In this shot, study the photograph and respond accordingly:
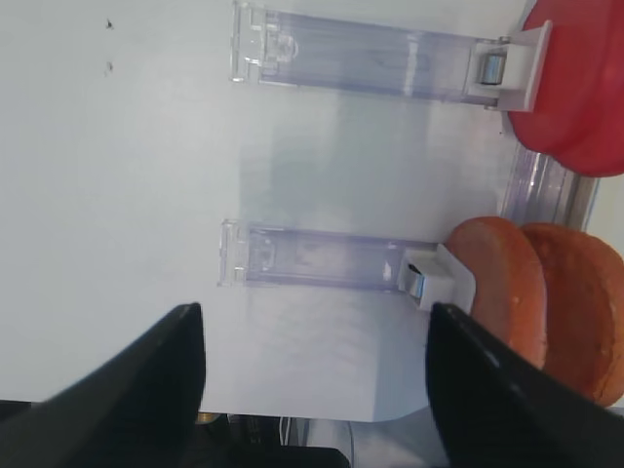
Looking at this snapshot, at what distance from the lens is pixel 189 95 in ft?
0.847

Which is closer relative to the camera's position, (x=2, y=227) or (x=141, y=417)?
(x=141, y=417)

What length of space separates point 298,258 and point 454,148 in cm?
11.2

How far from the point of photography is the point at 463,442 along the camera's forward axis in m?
0.096

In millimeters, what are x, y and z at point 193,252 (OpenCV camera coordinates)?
(-70, 23, 281)

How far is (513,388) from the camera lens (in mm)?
78

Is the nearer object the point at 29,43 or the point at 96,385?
the point at 96,385

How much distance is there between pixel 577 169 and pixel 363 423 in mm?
210

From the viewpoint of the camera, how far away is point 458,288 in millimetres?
245

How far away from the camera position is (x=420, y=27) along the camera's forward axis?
0.847ft

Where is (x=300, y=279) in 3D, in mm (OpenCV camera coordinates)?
(-8, 41, 290)

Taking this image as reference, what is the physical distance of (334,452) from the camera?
1.109ft

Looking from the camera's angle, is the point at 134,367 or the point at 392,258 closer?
the point at 134,367

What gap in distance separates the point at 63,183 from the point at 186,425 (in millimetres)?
204

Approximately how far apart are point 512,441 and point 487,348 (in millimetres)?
21

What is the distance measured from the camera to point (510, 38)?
0.839 ft

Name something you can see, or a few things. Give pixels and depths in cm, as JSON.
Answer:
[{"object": "bun halves", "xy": [542, 297], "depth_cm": 19.9}]

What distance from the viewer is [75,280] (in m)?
0.281
